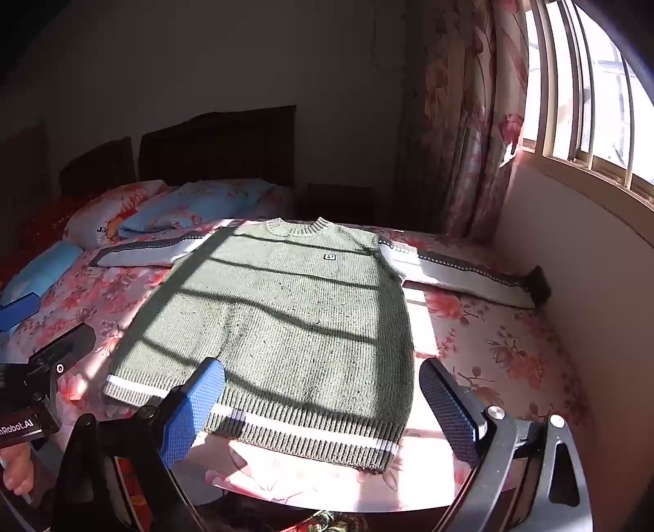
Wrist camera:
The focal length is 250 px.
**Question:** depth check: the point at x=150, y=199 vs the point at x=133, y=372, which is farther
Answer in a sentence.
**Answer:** The point at x=150, y=199 lies farther out.

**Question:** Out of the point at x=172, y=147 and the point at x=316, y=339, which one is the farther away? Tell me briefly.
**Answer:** Farther: the point at x=172, y=147

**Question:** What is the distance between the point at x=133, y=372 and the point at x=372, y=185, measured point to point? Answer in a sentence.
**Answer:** That's roughly 182 centimetres.

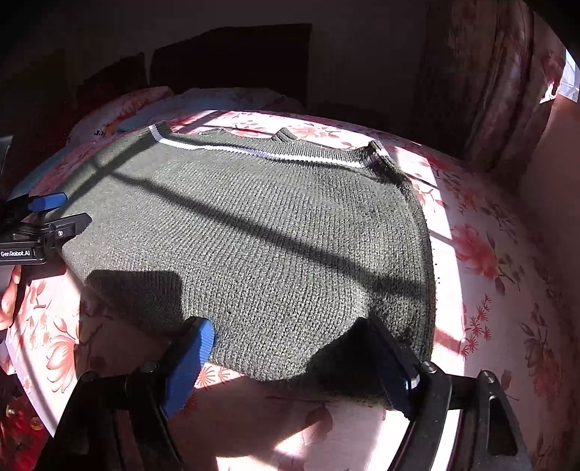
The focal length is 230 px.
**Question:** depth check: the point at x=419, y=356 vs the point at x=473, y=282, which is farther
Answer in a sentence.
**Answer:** The point at x=473, y=282 lies farther out.

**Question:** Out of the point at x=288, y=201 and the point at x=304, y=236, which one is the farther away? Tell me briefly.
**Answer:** Farther: the point at x=288, y=201

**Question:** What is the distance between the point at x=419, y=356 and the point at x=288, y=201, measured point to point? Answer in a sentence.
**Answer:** That's roughly 13 centimetres.

